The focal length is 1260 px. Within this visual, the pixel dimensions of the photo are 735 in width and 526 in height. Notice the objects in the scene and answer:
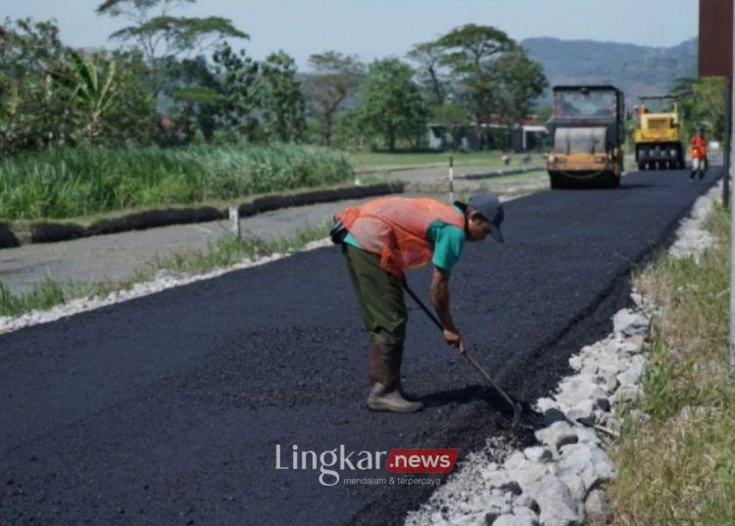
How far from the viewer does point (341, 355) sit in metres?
8.64

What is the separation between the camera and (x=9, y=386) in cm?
787

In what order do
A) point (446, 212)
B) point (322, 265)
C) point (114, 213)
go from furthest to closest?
point (114, 213)
point (322, 265)
point (446, 212)

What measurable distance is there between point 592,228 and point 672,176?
2124cm

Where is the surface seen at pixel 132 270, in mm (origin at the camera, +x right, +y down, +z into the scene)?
(-2851, 89, 15258)

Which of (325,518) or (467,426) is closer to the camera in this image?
(325,518)

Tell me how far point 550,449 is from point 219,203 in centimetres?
1861

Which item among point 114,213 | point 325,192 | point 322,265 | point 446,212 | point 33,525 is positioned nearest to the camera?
point 33,525

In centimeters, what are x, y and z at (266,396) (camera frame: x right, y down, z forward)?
(-60, 79, 745)

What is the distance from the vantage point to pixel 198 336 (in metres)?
9.48

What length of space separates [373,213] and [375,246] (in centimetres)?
19

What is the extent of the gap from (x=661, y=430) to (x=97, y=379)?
138 inches

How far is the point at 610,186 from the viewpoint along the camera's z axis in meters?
32.6

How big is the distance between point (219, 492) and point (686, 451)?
236cm

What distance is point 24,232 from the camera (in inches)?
743

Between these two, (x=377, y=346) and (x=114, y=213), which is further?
(x=114, y=213)

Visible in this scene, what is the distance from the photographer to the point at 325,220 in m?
21.0

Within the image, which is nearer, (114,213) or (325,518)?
(325,518)

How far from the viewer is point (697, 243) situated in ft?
55.0

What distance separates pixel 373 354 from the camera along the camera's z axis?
695 cm

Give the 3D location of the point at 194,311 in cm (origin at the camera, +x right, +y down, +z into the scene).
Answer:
(-147, 41, 1068)

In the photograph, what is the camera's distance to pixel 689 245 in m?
16.7

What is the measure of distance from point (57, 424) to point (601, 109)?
28.5 metres
